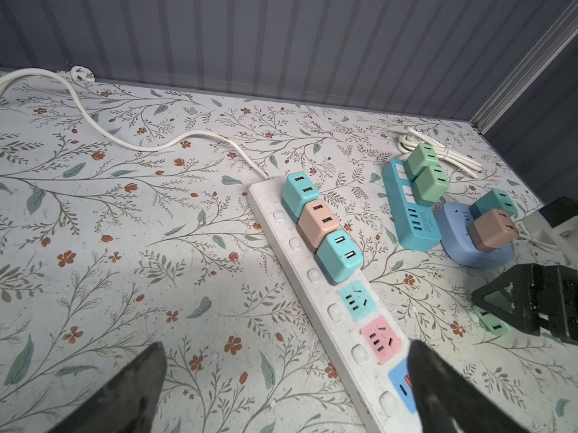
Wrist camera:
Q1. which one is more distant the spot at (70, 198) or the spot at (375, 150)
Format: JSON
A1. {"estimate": "spot at (375, 150)"}

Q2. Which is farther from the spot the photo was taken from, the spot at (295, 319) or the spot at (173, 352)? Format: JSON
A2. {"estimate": "spot at (295, 319)"}

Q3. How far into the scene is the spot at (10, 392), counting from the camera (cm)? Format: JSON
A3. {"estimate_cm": 19.2}

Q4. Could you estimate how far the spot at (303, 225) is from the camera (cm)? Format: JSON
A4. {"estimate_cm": 28.5}

